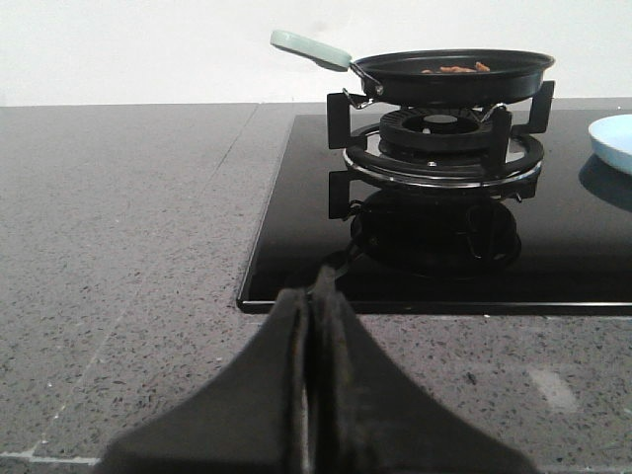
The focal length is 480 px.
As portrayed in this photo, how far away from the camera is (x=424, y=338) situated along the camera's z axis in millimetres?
229

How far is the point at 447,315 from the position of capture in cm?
24.4

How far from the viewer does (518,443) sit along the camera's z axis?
0.18 meters

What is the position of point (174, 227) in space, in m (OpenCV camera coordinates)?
(-0.101, 0.009, 0.344)

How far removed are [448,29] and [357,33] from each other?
123 millimetres

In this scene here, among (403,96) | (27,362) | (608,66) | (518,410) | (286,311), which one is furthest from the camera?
(608,66)

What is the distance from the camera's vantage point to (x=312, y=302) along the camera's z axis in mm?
118

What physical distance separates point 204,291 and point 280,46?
188 millimetres

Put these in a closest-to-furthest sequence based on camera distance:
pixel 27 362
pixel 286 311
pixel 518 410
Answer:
pixel 286 311 < pixel 518 410 < pixel 27 362

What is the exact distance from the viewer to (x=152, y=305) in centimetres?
25.9

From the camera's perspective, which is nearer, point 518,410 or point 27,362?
point 518,410

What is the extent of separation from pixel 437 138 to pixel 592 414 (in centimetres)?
25.1

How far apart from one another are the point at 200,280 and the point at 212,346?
2.35 inches

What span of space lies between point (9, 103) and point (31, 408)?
669 mm

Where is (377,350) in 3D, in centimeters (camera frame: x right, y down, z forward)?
(1.1, 2.5, 8.9)

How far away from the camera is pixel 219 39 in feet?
2.22

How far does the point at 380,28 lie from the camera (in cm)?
66.5

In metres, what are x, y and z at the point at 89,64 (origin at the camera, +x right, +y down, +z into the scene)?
(-0.324, -0.214, 0.695)

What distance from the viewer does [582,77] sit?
684 millimetres

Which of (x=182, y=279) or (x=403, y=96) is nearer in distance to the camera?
(x=182, y=279)

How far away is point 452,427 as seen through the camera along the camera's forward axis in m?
0.06

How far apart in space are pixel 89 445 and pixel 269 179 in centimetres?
27.7

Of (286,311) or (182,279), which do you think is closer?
(286,311)
